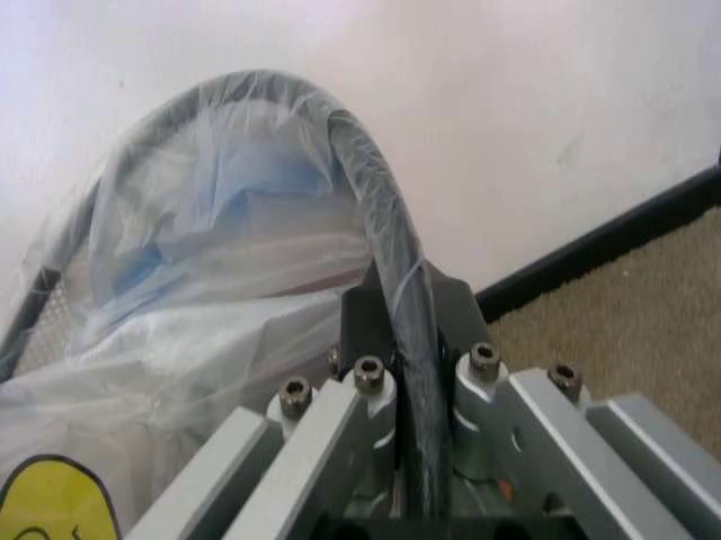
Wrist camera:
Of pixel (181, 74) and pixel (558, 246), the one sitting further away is pixel (558, 246).
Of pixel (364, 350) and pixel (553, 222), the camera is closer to pixel (364, 350).
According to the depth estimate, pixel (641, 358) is 0.423 meters from the camera.
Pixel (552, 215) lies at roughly 0.463 meters from the camera.
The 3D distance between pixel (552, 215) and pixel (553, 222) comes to 0.009 meters.
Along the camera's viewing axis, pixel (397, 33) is 0.344 meters out.
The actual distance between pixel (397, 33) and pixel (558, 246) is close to 0.310 meters.
